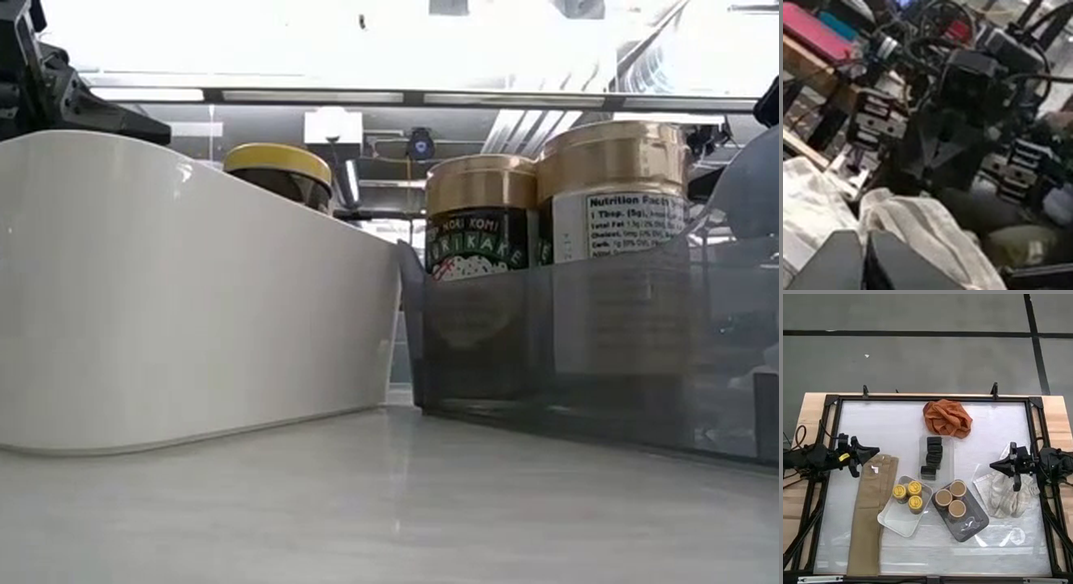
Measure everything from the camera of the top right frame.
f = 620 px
How much extra distance from the camera does the spot at pixel 819,74 have compared with the spot at pixel 861,226? Answer: 1.17 m.
How much extra distance from the camera does the spot at pixel 814,209 have compared with the spot at pixel 878,272? Answer: 0.55 m.
please estimate depth for the spot at pixel 888,39 Answer: 1.63 m.
Give the depth of the spot at pixel 816,76 relative to the camera. Answer: 1.78 m.
At what distance from the camera does the spot at pixel 890,35 appear? Answer: 1.65 m.
